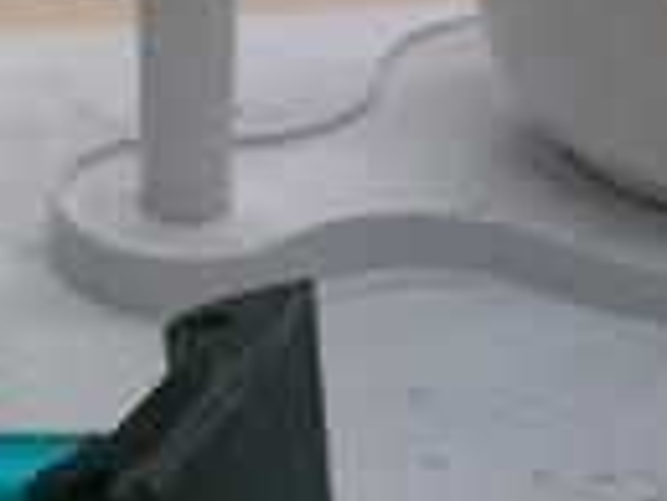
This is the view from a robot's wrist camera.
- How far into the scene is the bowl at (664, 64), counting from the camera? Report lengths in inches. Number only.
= 9.9
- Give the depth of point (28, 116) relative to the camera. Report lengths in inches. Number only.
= 13.1
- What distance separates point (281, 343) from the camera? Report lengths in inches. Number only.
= 3.8
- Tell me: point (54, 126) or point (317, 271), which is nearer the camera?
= point (317, 271)
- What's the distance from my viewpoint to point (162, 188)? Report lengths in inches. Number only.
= 10.6
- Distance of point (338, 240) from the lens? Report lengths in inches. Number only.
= 11.0
